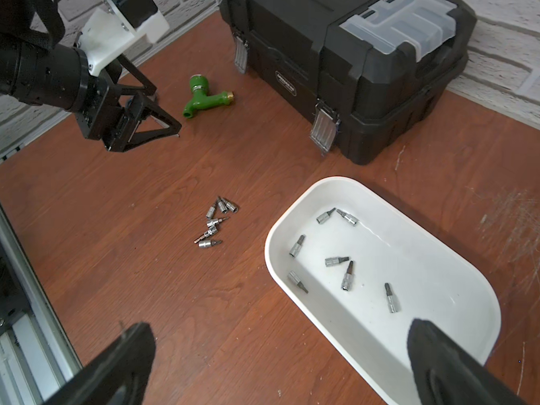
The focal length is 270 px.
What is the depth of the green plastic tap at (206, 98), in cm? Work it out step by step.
Actual size ≈ 7.7 cm
Edges: (193, 96), (230, 104)
Size in pixels = √((230 − 193)² + (104 − 96)²) = 38 px
Depth = focal length × actual size ÷ size in pixels = 270 × 7.7 ÷ 38 = 54.7 cm
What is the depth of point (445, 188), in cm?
41.9
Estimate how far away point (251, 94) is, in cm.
55.9
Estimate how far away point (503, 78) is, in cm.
47.3
